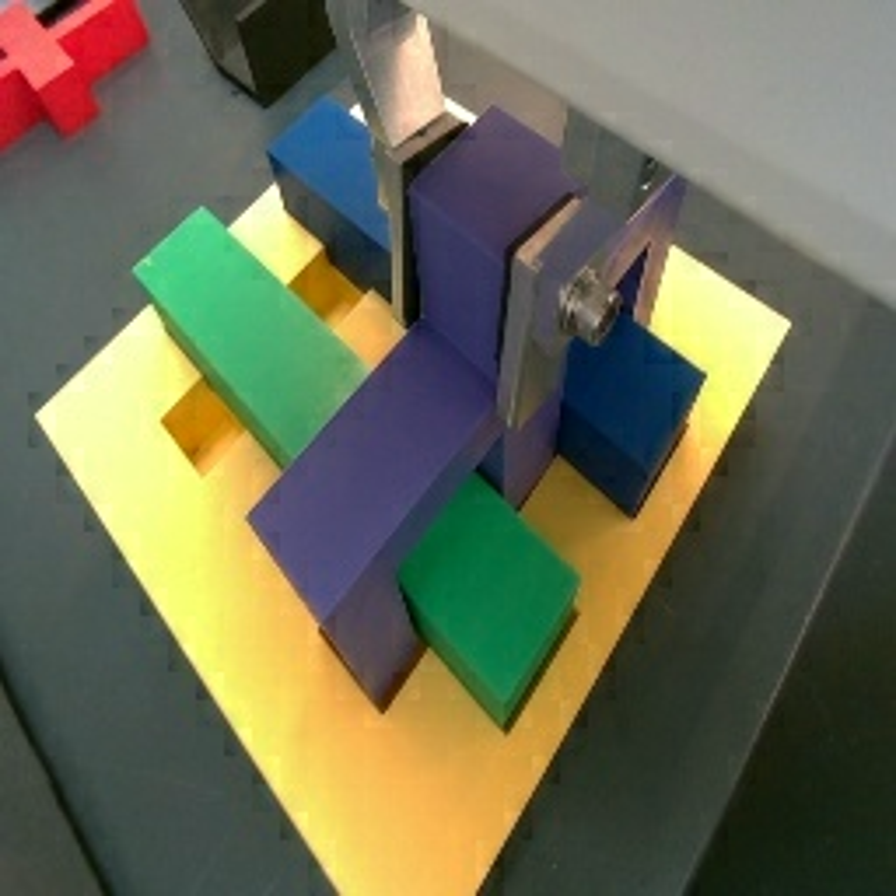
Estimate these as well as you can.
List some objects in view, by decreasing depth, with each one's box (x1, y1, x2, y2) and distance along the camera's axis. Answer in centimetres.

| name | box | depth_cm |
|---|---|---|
| red plastic block | [0, 0, 147, 150] | 38.5 |
| blue block | [270, 98, 392, 298] | 24.3 |
| green block | [133, 210, 368, 469] | 20.2 |
| blue block | [556, 315, 704, 514] | 18.4 |
| yellow board | [38, 192, 788, 896] | 16.8 |
| green block | [399, 476, 578, 728] | 16.6 |

